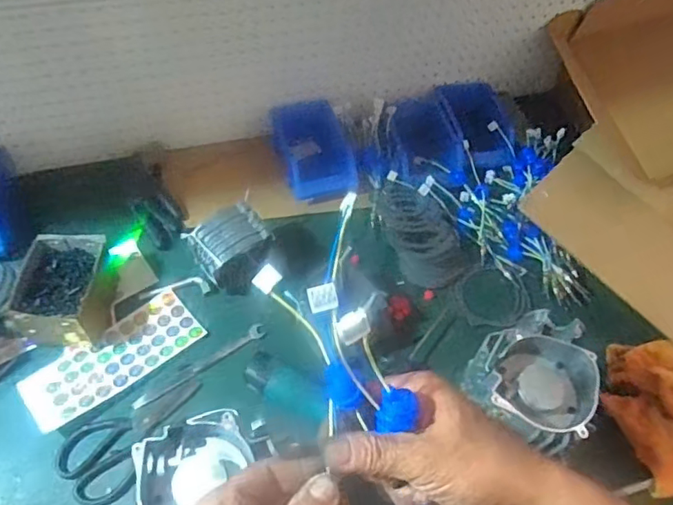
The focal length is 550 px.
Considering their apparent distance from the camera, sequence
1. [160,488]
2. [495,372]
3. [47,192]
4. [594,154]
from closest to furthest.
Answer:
1. [160,488]
2. [495,372]
3. [47,192]
4. [594,154]

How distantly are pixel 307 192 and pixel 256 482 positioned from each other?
66.6 cm

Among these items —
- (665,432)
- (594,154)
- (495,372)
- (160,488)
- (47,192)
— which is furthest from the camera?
(594,154)

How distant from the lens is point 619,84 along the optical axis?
3.490 ft

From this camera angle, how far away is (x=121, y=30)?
2.655ft

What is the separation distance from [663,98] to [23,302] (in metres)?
1.15

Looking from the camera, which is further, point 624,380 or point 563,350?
point 624,380

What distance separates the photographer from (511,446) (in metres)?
0.33

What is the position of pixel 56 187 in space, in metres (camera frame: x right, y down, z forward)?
(-0.458, -0.107, 0.892)

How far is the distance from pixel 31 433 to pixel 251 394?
0.29 metres

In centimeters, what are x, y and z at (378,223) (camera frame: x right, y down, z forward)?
(7.1, -5.0, 93.9)

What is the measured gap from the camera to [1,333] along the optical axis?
803 millimetres

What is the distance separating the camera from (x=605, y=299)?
0.88m

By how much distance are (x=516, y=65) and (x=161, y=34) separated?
2.181ft

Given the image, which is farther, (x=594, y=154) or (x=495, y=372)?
(x=594, y=154)

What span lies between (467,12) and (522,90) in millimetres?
216

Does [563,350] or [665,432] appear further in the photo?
[665,432]

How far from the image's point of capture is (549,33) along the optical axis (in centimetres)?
102.3

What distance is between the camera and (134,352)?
80.5 cm

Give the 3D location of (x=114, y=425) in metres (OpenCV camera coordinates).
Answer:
(-0.304, 0.237, 0.751)

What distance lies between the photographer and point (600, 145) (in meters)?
0.97

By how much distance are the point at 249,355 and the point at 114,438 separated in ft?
0.69

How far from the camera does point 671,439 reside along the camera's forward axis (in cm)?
74.3
